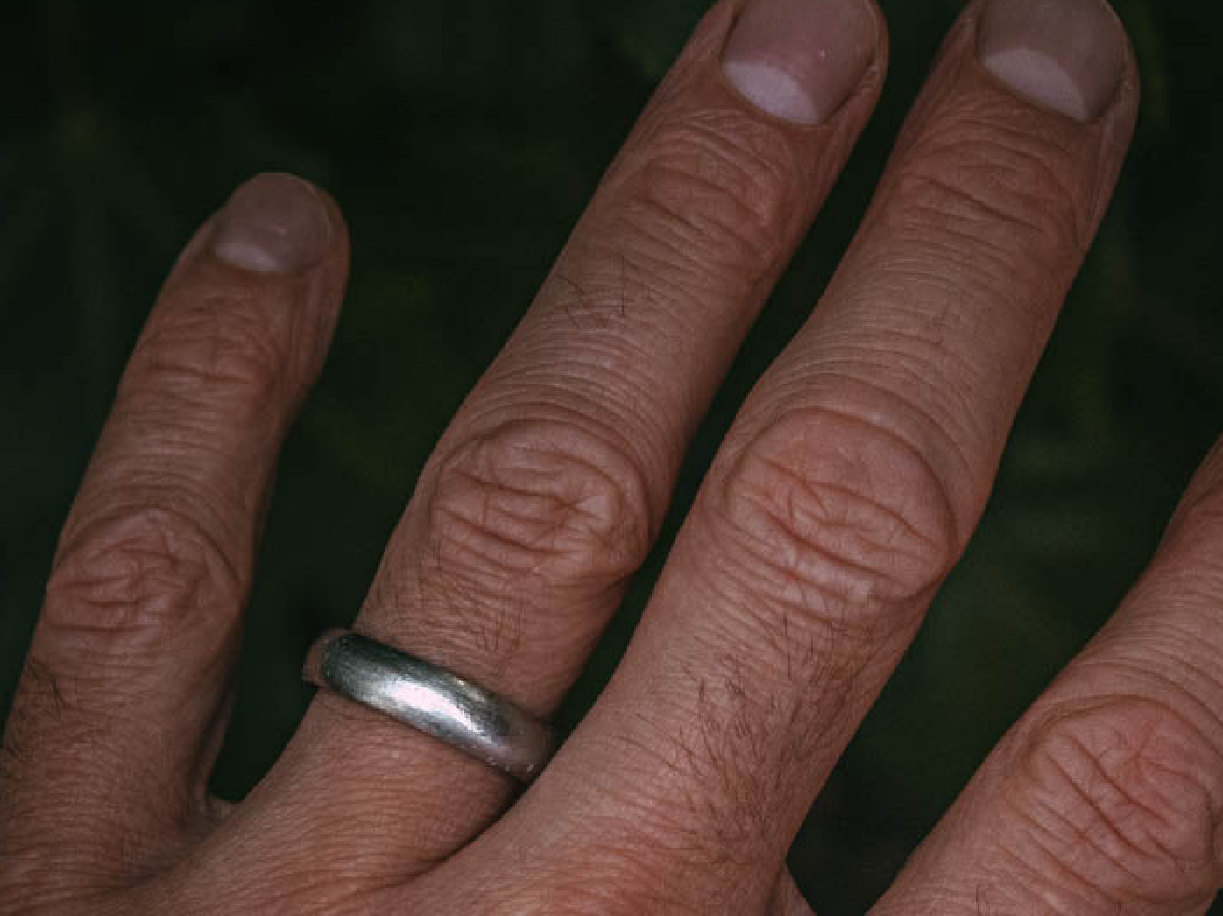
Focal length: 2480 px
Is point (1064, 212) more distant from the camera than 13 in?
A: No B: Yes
A: No
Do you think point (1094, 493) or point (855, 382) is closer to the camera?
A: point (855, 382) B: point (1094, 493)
A: point (855, 382)
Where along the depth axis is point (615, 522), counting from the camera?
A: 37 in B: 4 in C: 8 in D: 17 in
C: 8 in
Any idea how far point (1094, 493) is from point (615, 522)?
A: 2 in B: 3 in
B: 3 in
